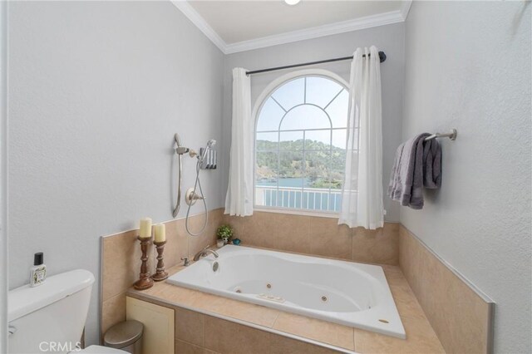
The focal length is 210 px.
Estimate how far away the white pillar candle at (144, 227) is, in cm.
143.7
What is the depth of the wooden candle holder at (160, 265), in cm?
156.7
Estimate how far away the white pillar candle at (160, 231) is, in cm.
153.5
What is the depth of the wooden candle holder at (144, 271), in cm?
144.6
